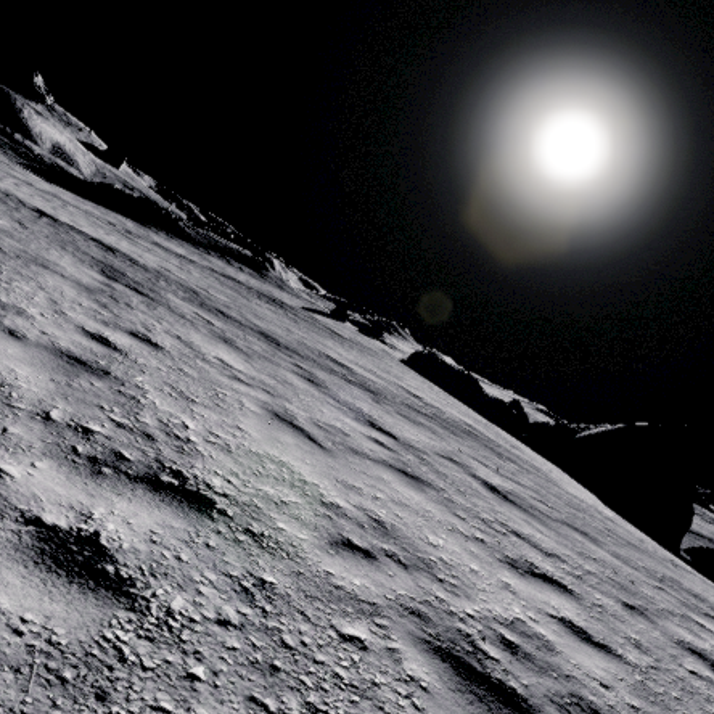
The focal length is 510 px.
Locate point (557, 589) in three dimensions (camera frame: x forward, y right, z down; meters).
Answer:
(5.30, 2.13, 2.46)

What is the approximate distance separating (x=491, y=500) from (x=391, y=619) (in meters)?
5.02

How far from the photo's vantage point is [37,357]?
4654 millimetres

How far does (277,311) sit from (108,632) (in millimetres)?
22701

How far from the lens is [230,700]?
2.10 metres

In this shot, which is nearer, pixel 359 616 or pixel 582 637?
pixel 359 616

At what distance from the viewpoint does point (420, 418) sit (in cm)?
1315

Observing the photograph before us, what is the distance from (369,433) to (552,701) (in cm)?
537

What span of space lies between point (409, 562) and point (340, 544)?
68cm

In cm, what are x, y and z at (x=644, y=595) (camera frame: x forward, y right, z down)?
(669, 390, 324)

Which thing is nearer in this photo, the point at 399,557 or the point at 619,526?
the point at 399,557

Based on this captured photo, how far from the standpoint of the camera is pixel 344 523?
4365 mm

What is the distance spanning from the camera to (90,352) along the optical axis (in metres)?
5.49

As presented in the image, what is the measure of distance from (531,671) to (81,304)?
686cm

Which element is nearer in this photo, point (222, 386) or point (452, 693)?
point (452, 693)

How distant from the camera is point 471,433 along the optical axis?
16212mm

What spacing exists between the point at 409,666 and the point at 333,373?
34.7ft

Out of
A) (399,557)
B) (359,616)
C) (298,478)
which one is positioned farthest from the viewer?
(298,478)

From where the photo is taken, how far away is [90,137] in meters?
80.7

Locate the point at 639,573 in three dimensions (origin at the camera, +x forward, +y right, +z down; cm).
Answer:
(794, 455, 348)

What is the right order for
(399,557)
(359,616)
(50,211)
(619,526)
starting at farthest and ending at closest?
(50,211)
(619,526)
(399,557)
(359,616)

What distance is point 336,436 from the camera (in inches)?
282

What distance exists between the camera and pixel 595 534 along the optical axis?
30.8 feet
